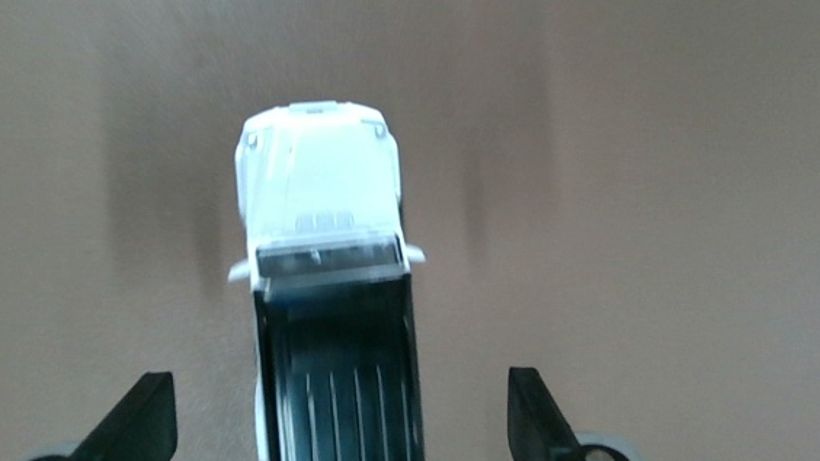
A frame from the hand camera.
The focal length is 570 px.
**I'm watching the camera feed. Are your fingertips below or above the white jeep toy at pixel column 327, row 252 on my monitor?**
below

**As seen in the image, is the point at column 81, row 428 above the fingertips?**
no

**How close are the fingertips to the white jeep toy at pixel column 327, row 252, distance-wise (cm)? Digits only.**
4.9

